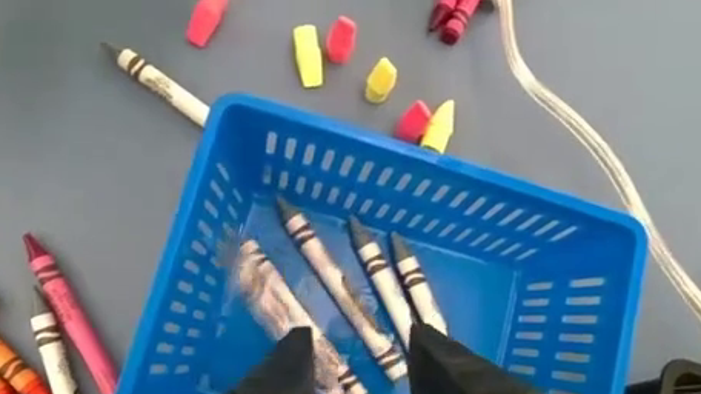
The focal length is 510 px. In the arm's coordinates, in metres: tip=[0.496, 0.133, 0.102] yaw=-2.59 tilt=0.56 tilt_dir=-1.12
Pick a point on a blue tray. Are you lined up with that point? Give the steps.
Blue tray: at (557, 288)
Going straight down, the gripper lands at: (325, 365)
Offset right in the image ≈ 0.090 m
Offset up in the image ≈ 0.029 m
Image right, in the arm's axes = (cos(yaw), sin(yaw)) = (cos(-2.59), sin(-2.59)) = (-0.852, -0.524)
Image up, in the arm's axes = (-sin(yaw), cos(yaw)) = (0.524, -0.852)
Move = offset right · image right + offset up · image up = 0.090 · (-0.852, -0.524) + 0.029 · (0.524, -0.852) = (-0.061, -0.072) m
Goal = tip + move = (0.496, 0.133) + (-0.061, -0.072) = (0.435, 0.061) m
Length of the move = √((-0.061)² + (-0.072)²) = 0.094 m
Lined up (within 0.02 m)? 0.094 ≥ 0.02, so no
